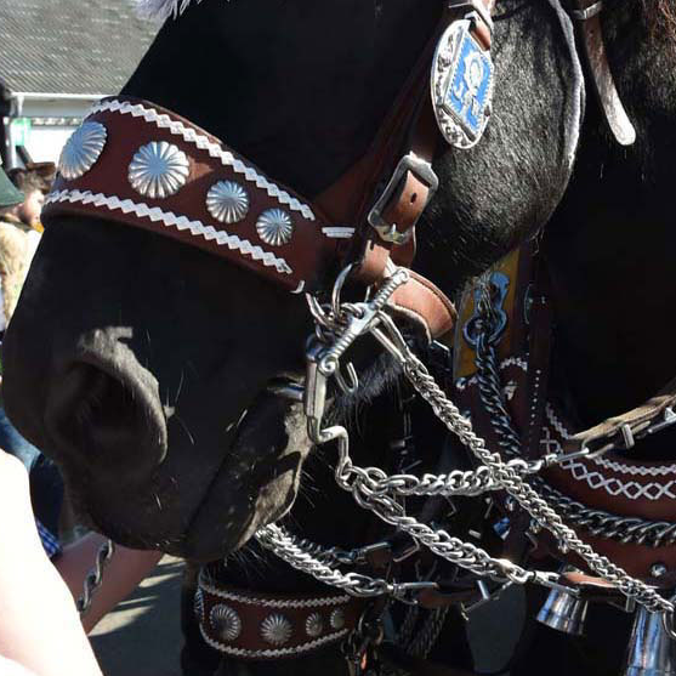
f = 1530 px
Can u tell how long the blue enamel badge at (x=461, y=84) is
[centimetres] 12 centimeters
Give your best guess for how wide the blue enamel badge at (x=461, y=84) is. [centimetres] 6 centimeters
